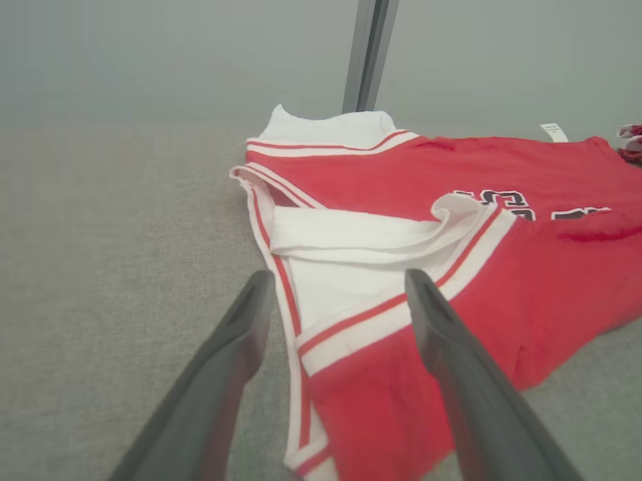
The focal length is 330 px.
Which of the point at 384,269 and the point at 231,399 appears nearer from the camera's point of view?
the point at 231,399

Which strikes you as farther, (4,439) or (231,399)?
(4,439)

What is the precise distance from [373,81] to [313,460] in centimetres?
60.4

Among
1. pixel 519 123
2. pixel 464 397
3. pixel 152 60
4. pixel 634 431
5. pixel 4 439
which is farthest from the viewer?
pixel 519 123

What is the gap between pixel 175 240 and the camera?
0.188m

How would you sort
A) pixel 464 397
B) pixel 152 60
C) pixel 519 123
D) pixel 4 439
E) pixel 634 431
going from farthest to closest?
1. pixel 519 123
2. pixel 152 60
3. pixel 634 431
4. pixel 4 439
5. pixel 464 397

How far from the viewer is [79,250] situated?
17.9 cm

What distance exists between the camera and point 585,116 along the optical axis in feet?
2.413

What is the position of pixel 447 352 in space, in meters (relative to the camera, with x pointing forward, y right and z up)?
(0.073, 0.028, -0.025)

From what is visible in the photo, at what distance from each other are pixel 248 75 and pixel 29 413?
51.7 centimetres

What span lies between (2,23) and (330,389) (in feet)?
1.946

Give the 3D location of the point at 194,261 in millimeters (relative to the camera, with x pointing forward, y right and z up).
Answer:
(178, -66, -11)

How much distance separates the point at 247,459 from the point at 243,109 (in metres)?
0.543

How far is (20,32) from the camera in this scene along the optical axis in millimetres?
422

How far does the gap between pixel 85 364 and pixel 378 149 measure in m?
0.234

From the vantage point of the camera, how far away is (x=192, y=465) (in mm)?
55

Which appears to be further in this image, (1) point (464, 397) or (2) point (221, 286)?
(2) point (221, 286)

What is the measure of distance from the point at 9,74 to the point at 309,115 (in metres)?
0.426

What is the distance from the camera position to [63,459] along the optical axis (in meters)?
0.113

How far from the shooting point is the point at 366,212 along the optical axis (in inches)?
8.15

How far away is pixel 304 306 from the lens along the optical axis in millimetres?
156

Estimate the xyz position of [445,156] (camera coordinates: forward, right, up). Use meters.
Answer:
(0.281, 0.108, 0.073)

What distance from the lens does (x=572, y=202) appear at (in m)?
0.240
